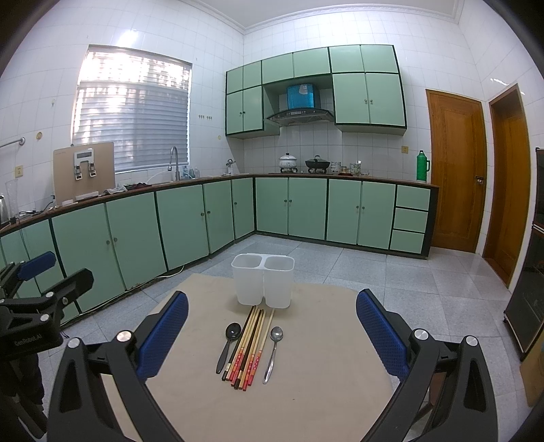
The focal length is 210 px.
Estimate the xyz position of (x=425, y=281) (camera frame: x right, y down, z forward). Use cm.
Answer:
(131.1, 42.8, 138.9)

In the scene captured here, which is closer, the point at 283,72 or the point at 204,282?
the point at 204,282

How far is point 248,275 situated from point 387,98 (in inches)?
87.91

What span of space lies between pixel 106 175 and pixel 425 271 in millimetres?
2848

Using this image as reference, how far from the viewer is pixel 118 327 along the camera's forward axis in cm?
93.5

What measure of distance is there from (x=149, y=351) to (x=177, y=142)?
8.157 feet

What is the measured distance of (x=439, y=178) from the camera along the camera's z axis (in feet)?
6.147

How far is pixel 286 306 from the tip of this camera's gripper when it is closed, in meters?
0.423

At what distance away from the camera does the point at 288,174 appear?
2338mm

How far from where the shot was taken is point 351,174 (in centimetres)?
205.0

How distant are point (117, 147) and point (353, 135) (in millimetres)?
2664

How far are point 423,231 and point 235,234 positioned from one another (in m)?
2.054

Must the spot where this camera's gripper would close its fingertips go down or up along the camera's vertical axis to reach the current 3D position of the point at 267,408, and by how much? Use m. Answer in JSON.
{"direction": "down", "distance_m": 0.249}

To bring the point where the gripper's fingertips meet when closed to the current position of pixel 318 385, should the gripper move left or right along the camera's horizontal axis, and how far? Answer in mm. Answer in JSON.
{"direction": "right", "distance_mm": 80}

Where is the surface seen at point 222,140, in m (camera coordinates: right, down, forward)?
(-0.696, -1.287, 2.691)

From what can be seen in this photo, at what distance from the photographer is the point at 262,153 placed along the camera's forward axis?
2.989 m

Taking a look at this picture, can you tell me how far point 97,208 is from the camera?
1016 mm

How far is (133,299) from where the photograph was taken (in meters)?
1.256

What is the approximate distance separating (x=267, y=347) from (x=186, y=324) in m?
0.211

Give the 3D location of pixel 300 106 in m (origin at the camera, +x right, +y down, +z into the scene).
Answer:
(0.348, -1.546, 2.229)

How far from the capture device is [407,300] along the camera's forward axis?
1204mm

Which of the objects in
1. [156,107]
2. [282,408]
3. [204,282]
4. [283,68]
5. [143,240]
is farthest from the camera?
[283,68]

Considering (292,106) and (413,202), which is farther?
(292,106)

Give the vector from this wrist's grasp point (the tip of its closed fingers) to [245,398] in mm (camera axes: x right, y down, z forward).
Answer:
(-45, 245, 136)

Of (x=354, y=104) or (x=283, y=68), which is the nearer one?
(x=354, y=104)

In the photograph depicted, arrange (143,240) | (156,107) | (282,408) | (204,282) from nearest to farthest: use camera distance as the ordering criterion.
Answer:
(282,408) < (204,282) < (143,240) < (156,107)

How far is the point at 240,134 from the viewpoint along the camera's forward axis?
270.2 centimetres
